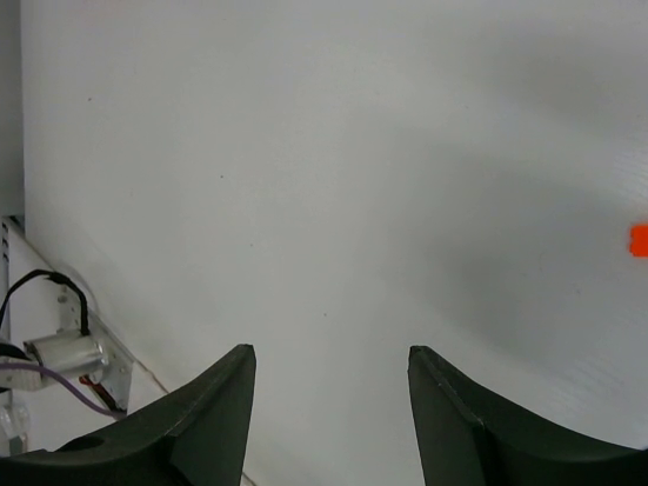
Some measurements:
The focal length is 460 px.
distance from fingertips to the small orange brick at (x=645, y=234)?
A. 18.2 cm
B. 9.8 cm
A

